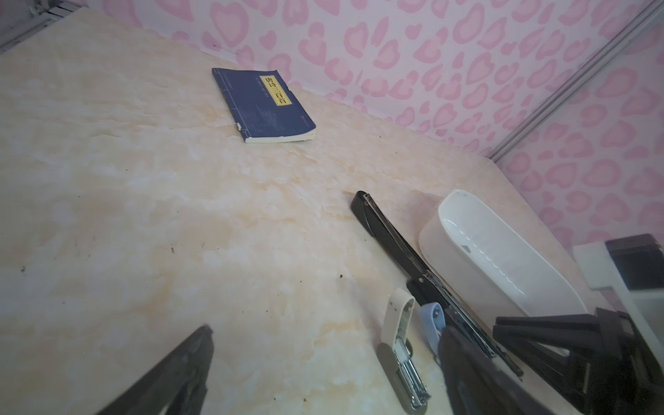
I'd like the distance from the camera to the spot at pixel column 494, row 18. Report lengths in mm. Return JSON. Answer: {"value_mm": 536}
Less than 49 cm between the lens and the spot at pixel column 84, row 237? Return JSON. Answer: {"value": true}
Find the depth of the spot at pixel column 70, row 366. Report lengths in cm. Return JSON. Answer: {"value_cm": 15.6}
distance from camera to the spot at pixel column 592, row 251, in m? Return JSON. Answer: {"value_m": 0.191}
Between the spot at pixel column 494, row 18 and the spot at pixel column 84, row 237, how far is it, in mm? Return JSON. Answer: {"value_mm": 815}
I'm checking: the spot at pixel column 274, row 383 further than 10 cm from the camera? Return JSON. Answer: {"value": true}
